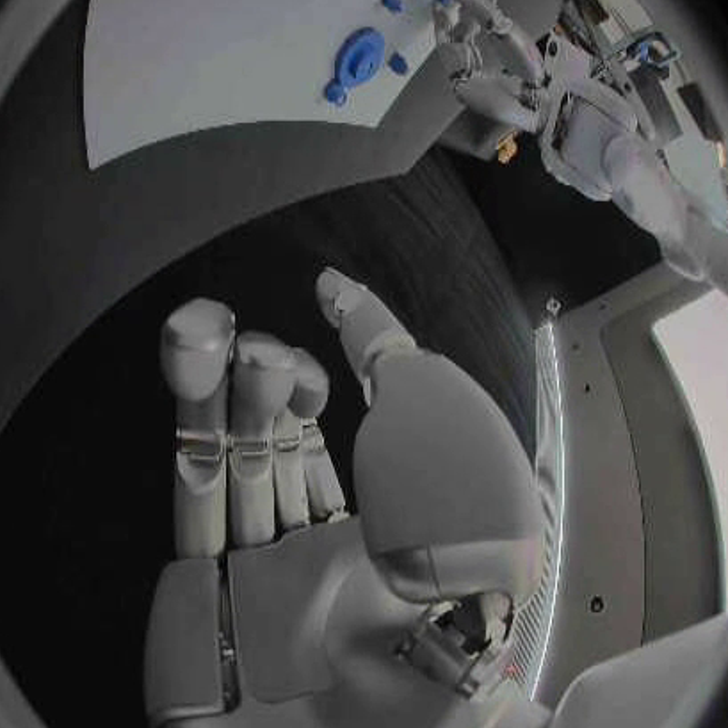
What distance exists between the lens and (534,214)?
7.211 feet

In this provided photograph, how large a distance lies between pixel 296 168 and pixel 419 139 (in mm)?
417

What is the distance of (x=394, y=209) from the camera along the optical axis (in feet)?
4.320

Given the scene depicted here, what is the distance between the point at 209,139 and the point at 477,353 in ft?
5.194

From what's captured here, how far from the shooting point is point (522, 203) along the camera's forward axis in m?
2.221

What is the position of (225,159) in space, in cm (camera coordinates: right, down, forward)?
(-12.9, -15.9, 17.5)

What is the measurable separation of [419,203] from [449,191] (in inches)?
29.68

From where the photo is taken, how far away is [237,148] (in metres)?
0.177

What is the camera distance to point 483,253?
6.768ft

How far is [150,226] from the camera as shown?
0.153 m

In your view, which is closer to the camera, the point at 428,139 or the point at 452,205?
the point at 428,139

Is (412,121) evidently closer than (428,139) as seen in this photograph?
Yes

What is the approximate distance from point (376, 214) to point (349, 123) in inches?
39.11

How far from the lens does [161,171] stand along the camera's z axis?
12.5 centimetres

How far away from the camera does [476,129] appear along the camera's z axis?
960 mm

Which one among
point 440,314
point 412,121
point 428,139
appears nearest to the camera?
point 412,121

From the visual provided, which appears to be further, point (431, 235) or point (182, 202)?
point (431, 235)

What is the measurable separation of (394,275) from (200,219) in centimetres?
101.2

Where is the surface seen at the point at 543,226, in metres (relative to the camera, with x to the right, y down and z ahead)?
(2.092, -1.287, 2.205)

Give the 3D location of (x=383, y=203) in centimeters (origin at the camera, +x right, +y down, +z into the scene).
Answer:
(11.8, -73.1, 126.4)

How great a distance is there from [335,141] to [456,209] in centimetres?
207.9

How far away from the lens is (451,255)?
62.95 inches

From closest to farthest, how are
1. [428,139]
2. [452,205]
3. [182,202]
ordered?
[182,202] < [428,139] < [452,205]
